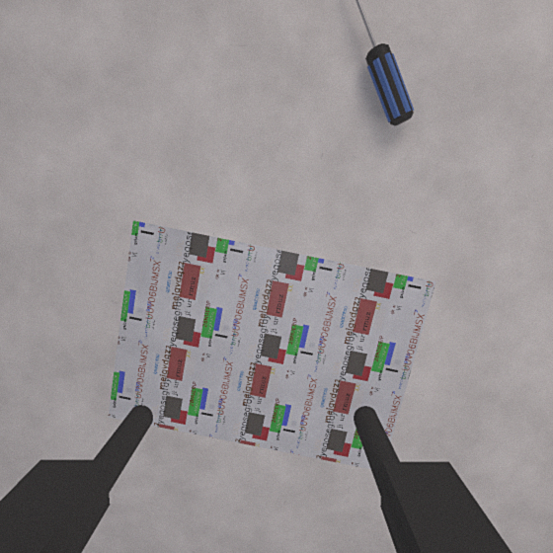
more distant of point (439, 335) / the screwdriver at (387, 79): Point (439, 335).
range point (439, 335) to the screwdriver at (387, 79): 9 inches.
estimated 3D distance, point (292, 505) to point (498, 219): 14 inches.
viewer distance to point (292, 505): 16 inches.
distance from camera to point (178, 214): 14 inches.
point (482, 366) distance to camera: 14 inches.
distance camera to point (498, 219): 13 inches.
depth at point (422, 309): 14 inches.
